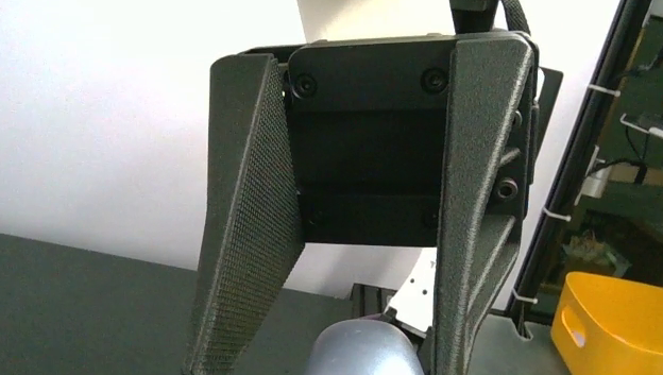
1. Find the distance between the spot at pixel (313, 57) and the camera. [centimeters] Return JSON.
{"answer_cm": 14}
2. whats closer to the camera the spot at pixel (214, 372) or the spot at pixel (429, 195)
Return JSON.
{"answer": "spot at pixel (214, 372)"}
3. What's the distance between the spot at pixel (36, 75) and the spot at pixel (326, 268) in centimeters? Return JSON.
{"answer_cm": 53}
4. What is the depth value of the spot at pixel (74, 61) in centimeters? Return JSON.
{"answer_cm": 71}
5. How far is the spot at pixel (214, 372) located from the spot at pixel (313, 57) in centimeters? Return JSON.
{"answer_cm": 9}
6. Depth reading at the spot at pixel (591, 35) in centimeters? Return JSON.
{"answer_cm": 65}
